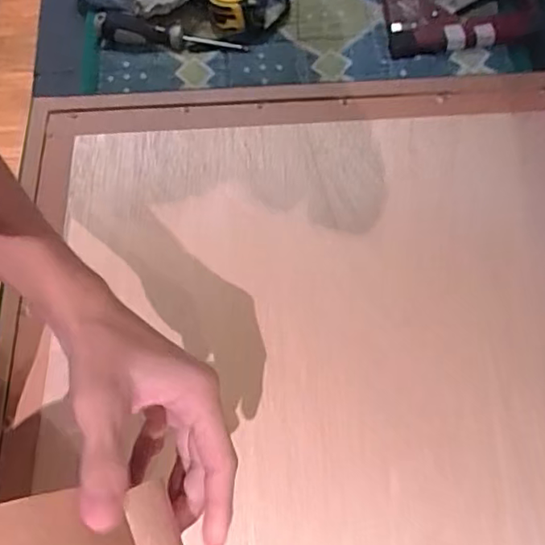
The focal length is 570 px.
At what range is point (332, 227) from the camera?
0.539m

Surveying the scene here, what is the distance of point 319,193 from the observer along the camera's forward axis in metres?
0.545

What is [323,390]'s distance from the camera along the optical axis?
48.6cm

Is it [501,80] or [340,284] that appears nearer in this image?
[340,284]

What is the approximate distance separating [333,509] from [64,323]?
0.272m

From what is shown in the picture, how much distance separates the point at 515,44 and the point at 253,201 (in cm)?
35.0

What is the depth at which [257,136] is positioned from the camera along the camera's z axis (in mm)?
573

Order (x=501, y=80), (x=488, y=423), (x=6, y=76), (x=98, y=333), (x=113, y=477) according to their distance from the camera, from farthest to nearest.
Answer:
1. (x=6, y=76)
2. (x=501, y=80)
3. (x=488, y=423)
4. (x=98, y=333)
5. (x=113, y=477)

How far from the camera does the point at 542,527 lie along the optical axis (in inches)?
17.43

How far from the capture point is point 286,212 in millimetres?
539

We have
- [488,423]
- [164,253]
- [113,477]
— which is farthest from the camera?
[164,253]

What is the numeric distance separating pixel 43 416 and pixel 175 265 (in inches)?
6.76

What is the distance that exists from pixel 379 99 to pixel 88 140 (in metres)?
0.305

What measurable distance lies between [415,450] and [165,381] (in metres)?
0.263

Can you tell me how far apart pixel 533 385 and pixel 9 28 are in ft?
5.847

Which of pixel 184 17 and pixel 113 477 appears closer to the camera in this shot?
pixel 113 477

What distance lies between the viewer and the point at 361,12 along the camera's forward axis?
65.1cm

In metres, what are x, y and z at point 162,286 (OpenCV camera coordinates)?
(-0.100, 0.013, 0.515)

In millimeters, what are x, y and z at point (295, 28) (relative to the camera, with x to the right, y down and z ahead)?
(26, -278, 645)

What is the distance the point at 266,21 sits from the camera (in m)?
0.638

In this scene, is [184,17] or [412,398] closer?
[412,398]

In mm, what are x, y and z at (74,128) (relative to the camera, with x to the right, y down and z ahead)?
(-209, -152, 590)

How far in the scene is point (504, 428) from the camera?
0.476 metres
